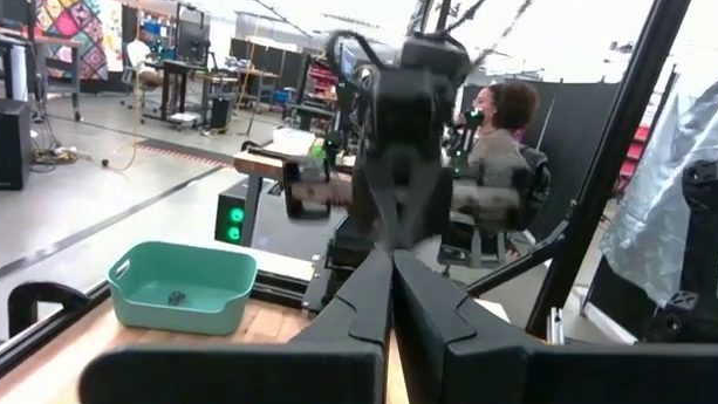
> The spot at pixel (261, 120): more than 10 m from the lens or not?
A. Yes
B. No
B.
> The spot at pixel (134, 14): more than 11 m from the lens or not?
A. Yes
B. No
B.
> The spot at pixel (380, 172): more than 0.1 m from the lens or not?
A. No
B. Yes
B.
